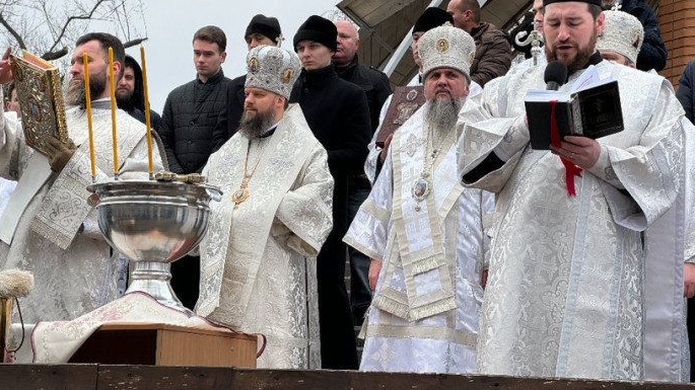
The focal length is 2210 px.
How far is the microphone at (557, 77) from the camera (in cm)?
838.3
